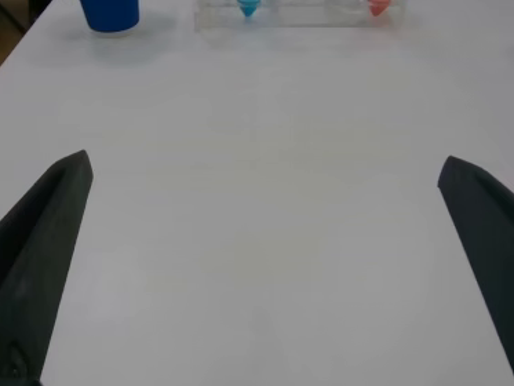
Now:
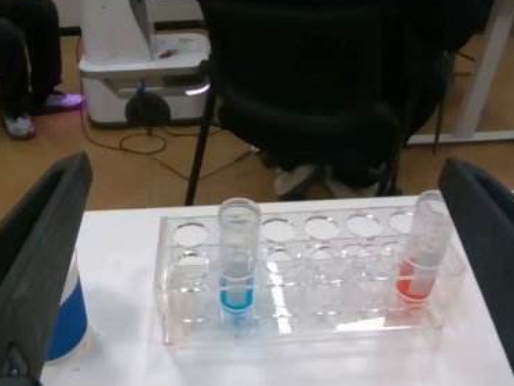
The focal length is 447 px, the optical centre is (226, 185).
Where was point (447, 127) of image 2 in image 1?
hidden
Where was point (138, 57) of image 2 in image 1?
out of view
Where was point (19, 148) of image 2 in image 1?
hidden
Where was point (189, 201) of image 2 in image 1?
hidden
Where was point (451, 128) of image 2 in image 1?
hidden
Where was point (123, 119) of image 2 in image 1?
hidden
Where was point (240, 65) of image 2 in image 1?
out of view
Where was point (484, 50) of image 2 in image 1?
out of view
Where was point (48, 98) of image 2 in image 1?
hidden
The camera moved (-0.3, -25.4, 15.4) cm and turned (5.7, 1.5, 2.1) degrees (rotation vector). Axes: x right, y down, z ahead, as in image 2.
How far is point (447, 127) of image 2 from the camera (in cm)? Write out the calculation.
Same point in image 1: hidden, so can't triangulate
Depth ≈ 201.5 cm
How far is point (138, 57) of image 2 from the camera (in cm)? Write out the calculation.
Same point in image 1: out of view, so can't triangulate
Depth ≈ 191.4 cm
